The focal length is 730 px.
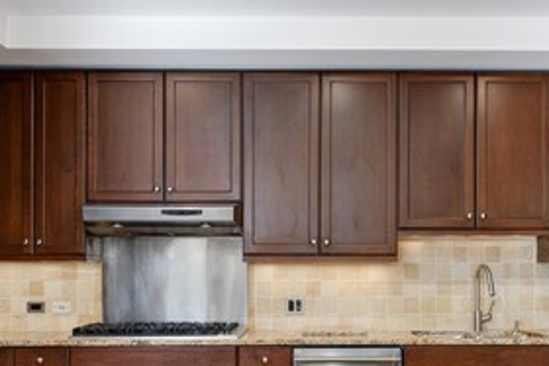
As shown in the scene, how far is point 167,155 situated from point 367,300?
147cm

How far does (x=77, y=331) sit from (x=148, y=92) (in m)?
1.40

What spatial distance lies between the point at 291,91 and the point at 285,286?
1.17 metres

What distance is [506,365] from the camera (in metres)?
3.75

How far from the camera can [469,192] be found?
411 centimetres

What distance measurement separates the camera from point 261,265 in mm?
4462

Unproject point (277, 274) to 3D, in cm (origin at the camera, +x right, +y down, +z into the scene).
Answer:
(2, 57, 445)

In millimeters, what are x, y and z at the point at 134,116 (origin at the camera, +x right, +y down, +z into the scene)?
(-779, -362, 4237)

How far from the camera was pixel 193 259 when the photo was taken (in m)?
4.43

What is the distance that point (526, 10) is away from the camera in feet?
12.4

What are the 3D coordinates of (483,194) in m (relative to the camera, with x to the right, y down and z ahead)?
(1.19, 0.07, 4.11)

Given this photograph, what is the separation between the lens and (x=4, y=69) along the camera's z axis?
4337mm

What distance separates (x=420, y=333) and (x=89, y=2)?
8.23ft

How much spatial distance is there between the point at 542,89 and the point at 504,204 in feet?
2.27

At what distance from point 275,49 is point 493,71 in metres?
1.26

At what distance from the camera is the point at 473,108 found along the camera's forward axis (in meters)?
4.16

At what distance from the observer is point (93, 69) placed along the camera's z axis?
429 cm

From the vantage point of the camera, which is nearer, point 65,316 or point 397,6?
point 397,6

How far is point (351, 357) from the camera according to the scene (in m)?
3.79
